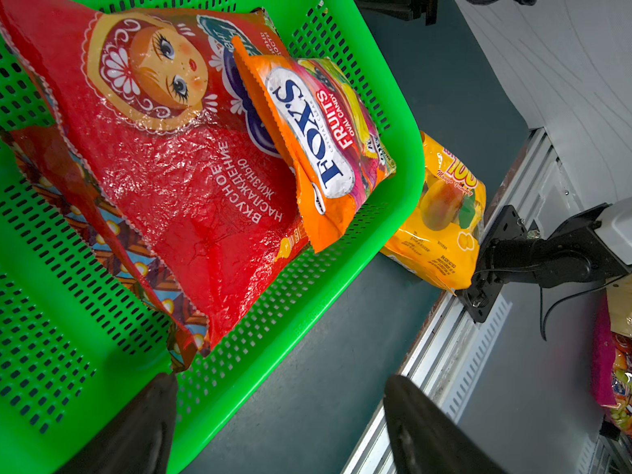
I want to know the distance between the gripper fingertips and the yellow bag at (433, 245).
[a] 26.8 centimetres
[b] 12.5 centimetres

[a]

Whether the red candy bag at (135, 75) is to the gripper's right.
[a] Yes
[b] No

[b]

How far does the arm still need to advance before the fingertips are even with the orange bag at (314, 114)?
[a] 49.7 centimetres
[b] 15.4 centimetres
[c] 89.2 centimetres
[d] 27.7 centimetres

[b]

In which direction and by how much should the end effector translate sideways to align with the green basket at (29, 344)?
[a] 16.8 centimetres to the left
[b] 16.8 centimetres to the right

[a]

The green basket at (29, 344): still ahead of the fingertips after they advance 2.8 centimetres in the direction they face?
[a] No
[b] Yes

[b]

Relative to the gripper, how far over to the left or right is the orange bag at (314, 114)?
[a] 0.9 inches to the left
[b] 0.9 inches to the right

[b]

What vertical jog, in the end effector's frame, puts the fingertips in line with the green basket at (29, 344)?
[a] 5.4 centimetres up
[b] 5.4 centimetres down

[b]

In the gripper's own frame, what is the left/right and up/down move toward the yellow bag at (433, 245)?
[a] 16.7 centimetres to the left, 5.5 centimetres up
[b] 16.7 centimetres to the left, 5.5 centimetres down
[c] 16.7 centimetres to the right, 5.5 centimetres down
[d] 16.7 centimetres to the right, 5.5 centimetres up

[c]

